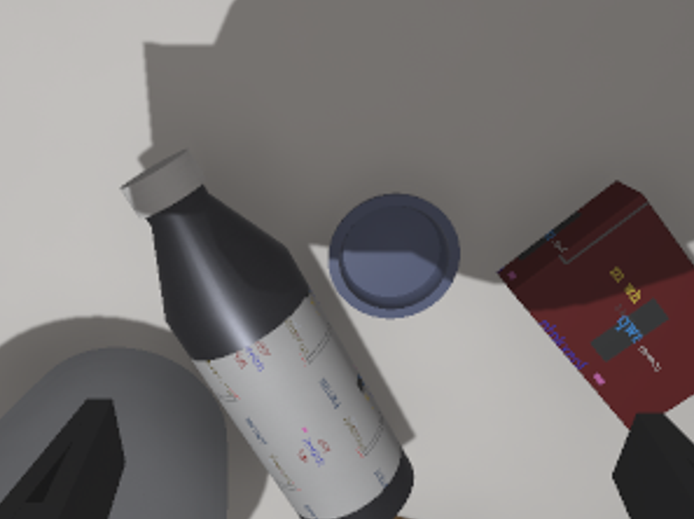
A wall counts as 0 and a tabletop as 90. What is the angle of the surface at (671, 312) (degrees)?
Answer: 90
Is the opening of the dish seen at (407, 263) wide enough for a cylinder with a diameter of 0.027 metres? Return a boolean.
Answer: True
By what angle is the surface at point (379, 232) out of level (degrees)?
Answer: 0
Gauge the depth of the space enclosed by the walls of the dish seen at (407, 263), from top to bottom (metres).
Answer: 0.008
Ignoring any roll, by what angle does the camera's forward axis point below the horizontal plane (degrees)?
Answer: 69
